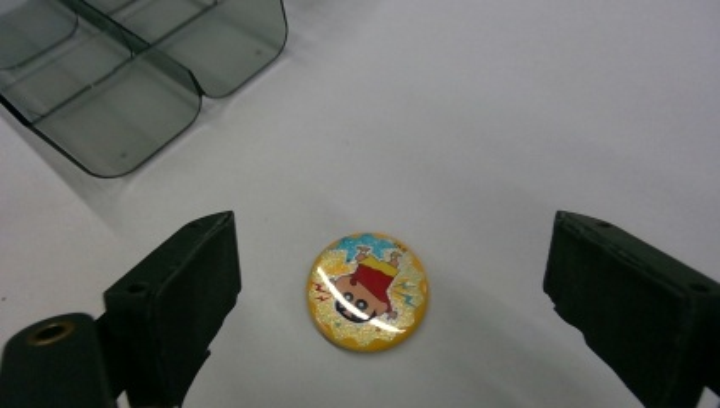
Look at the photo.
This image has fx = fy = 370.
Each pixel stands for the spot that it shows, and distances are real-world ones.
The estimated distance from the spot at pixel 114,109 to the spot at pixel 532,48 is 22.3 cm.
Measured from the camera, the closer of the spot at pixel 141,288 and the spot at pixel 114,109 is the spot at pixel 141,288.
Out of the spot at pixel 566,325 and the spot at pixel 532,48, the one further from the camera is the spot at pixel 532,48.
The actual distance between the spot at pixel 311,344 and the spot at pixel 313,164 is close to 7.7 cm.
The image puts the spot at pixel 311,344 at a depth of 12.8 cm.
